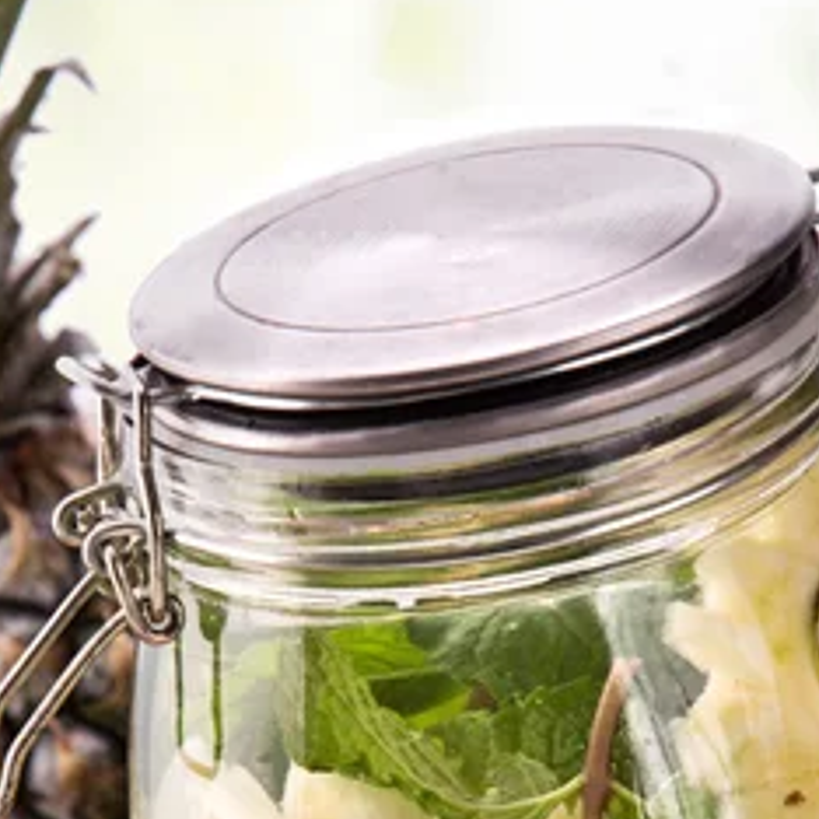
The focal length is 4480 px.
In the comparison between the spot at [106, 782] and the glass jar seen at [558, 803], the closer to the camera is the glass jar seen at [558, 803].
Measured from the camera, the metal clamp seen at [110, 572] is 62.0 centimetres away.
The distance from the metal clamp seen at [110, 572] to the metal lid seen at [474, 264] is 7.0 centimetres.
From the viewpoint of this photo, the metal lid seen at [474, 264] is 59.0 centimetres away.
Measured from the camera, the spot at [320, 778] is 60.8 centimetres away.
